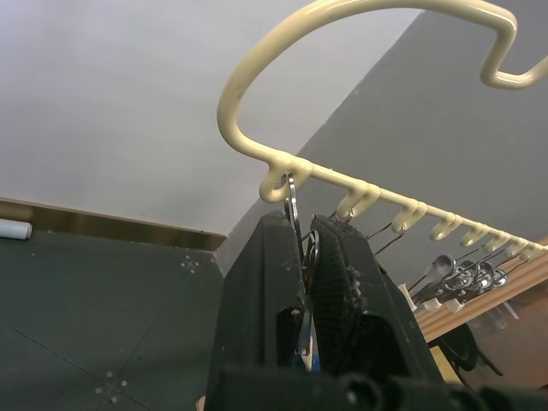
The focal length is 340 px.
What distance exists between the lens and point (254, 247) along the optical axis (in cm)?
7.6

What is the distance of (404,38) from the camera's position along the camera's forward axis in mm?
862

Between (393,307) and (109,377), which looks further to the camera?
(109,377)

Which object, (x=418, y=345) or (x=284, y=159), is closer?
(x=418, y=345)

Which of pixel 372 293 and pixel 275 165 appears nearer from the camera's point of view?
pixel 372 293

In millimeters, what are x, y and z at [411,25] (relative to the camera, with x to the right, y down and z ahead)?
(349, -460, 852)

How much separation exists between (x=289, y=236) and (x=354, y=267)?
0.053ft

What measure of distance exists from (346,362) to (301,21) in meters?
0.076

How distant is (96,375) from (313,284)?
3.061 feet

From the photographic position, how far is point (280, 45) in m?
0.084

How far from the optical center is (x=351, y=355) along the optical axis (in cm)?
6.5

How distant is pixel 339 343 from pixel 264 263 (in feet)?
0.071

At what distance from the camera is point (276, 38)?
0.266ft

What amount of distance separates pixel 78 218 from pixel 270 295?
1.044 metres

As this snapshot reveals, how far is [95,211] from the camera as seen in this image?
3.055ft

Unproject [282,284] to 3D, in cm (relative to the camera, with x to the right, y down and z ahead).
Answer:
(0.2, 1.5, 6.6)

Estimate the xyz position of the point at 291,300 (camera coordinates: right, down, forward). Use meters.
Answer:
(0.003, 0.018, 0.063)

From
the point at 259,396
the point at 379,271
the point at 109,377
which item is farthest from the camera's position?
the point at 109,377

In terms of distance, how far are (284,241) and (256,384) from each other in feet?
0.112

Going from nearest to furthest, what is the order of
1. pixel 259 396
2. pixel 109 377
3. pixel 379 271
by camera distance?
pixel 259 396
pixel 379 271
pixel 109 377

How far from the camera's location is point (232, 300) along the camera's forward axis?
6.7 centimetres

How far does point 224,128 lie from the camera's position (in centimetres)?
10.0

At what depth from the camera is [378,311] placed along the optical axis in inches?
2.46
